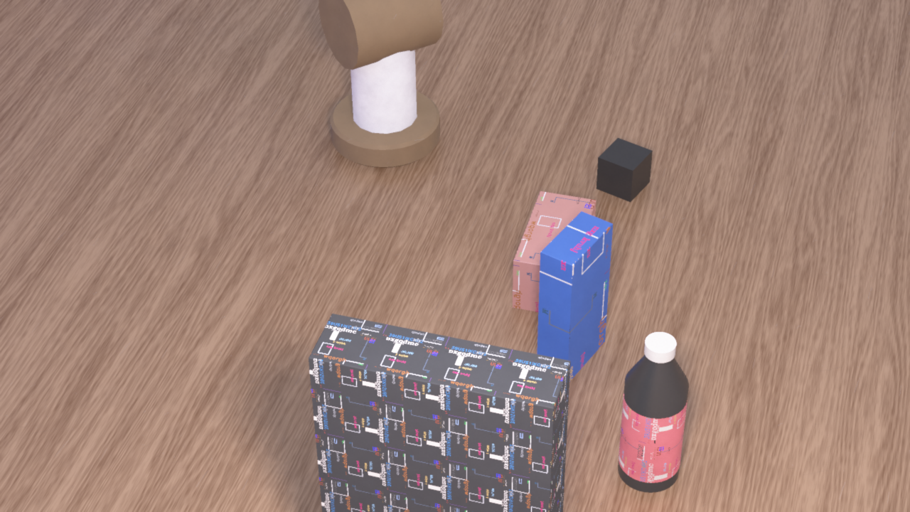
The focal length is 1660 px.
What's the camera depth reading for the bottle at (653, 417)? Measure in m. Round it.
1.6 m

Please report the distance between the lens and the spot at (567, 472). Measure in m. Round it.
1.7 m

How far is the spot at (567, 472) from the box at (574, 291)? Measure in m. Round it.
0.2 m

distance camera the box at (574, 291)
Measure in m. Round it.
1.7 m

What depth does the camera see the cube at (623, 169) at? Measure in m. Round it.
2.0 m

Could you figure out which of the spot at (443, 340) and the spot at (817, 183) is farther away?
the spot at (817, 183)

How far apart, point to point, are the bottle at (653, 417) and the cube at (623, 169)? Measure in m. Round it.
0.5 m

